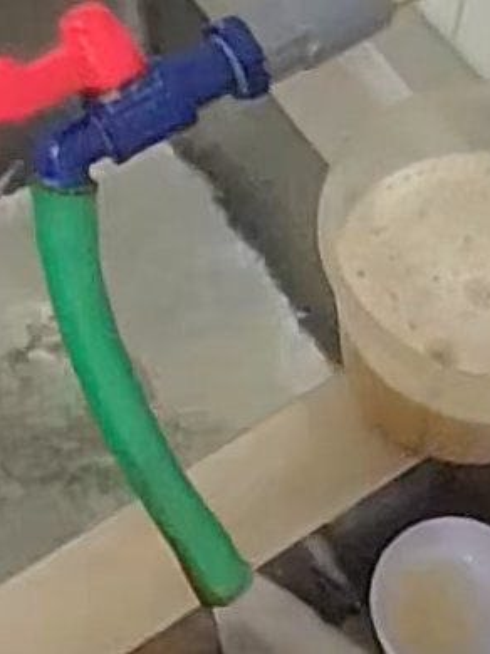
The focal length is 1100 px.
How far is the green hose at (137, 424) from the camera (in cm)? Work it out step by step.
Opposite edges: (40, 184), (218, 607)
Actual size ≈ 15.6 cm
Size in the image = √((218 - 40)² + (607 - 184)²) = 459 px
Depth = focal length · actual size / size in the image = 1100 · 15.6 / 459 = 37.4 cm
